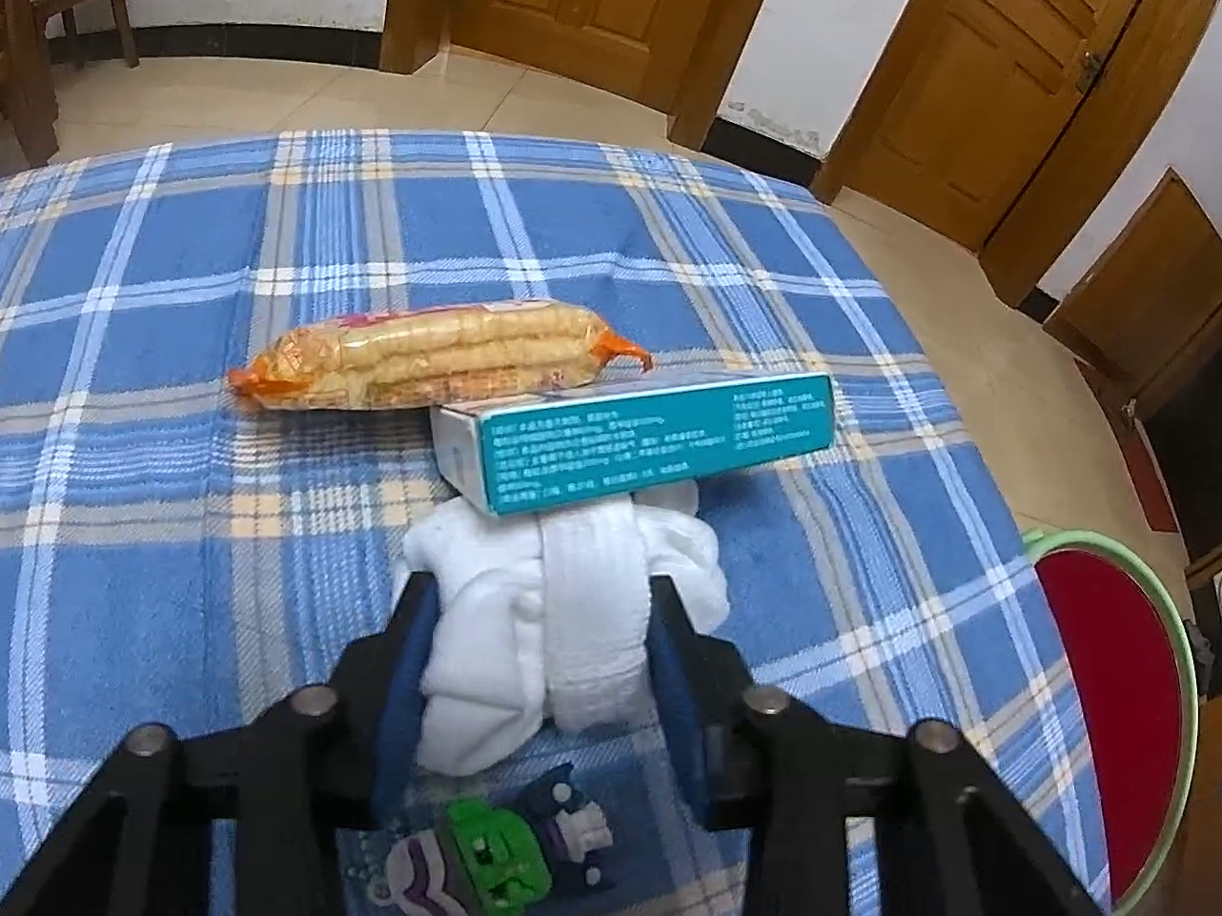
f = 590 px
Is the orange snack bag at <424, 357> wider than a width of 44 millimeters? No.
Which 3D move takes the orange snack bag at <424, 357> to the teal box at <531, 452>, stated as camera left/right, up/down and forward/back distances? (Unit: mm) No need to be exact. 24 right / 20 down / 21 back
